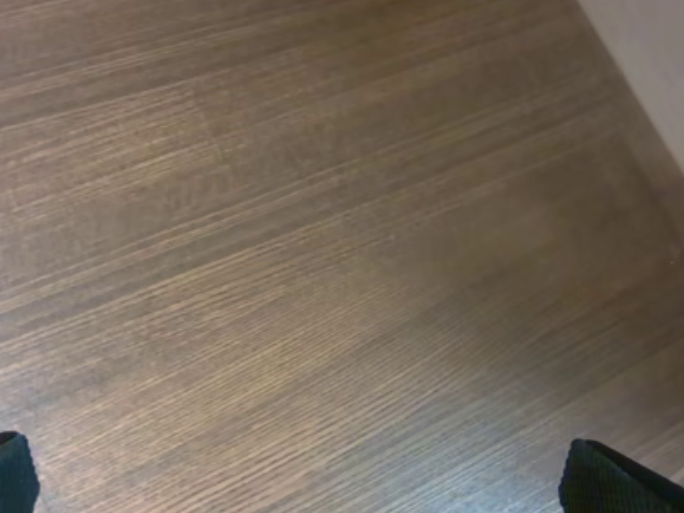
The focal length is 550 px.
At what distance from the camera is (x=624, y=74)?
0.45 metres

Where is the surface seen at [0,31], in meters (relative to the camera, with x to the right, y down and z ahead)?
(-0.210, -0.139, 0.318)

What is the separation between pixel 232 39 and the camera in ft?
1.18

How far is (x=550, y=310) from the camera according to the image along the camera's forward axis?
0.38m

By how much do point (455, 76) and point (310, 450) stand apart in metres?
0.28

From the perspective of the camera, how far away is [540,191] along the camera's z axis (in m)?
0.40

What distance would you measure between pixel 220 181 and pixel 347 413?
0.16 m

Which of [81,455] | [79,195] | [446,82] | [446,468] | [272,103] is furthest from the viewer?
[446,82]

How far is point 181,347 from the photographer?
0.31 meters

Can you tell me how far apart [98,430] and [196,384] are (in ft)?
0.19

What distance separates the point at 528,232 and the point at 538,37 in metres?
0.16

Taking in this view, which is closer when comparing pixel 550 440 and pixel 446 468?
pixel 446 468

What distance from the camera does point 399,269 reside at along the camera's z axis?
0.35 metres

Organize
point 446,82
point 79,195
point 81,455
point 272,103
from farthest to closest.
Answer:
1. point 446,82
2. point 272,103
3. point 79,195
4. point 81,455

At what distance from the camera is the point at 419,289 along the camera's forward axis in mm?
356

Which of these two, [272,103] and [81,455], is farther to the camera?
[272,103]

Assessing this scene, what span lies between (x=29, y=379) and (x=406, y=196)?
0.25 meters

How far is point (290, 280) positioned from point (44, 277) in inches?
5.60

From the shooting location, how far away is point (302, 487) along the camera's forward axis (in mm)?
308

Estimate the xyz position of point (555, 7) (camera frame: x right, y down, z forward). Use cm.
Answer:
(16.7, -19.6, 44.4)

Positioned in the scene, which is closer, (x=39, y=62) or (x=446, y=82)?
(x=39, y=62)

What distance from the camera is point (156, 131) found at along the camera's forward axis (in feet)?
1.09

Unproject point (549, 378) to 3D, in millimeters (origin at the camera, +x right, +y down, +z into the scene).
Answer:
(135, 80, 367)
